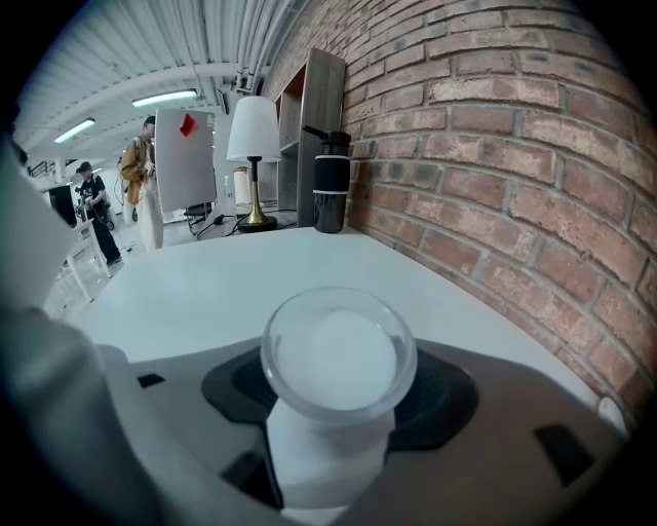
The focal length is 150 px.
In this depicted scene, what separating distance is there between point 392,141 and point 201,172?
1.604m

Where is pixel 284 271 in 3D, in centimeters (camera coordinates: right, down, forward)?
(-7.4, 1.7, 24.0)

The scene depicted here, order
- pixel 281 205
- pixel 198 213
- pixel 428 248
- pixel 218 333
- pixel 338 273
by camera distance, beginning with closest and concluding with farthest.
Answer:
pixel 218 333, pixel 338 273, pixel 428 248, pixel 281 205, pixel 198 213

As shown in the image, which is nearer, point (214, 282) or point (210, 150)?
point (214, 282)

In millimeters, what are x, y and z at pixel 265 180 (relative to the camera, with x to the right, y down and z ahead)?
(-512, -623, 1069)

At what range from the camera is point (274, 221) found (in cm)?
47.3

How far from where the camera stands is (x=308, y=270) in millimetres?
248

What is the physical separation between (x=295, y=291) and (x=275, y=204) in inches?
29.74

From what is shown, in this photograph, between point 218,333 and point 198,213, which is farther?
point 198,213

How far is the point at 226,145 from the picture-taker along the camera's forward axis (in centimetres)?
106.0

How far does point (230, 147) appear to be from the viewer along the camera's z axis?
1.041 feet

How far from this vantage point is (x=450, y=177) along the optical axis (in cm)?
21.0

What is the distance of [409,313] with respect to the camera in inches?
7.05

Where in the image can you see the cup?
(333, 360)

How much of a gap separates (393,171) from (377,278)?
0.248 metres

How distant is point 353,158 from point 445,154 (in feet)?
0.883

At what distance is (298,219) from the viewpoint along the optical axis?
1.619ft

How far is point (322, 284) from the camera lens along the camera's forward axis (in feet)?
0.725
